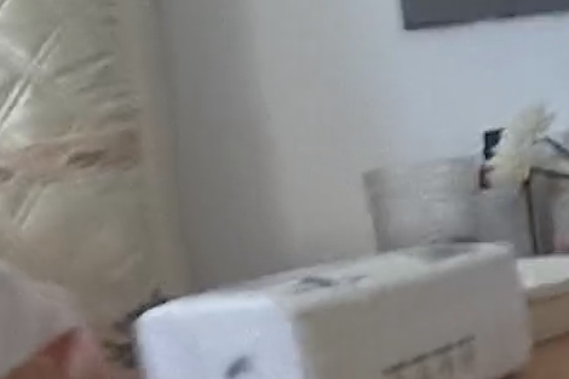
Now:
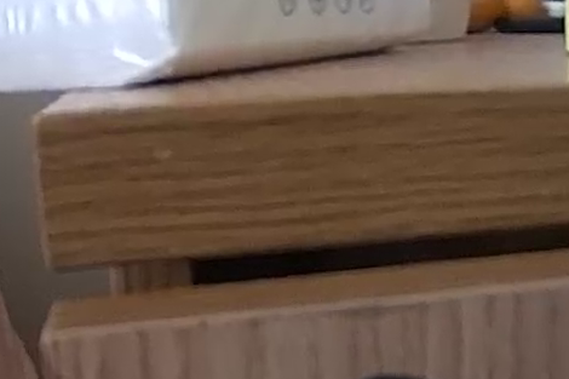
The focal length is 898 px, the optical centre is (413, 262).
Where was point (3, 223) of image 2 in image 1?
out of view
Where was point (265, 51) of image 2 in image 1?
out of view
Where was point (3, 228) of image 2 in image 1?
out of view
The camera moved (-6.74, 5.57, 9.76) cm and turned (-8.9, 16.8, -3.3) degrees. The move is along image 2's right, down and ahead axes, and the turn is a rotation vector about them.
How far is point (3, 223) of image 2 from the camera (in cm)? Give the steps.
In image 1: out of view, so can't triangulate
Depth by eye ≈ 52.4 cm
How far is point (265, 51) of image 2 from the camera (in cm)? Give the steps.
In image 1: out of view, so can't triangulate
Depth by eye ≈ 19.5 cm
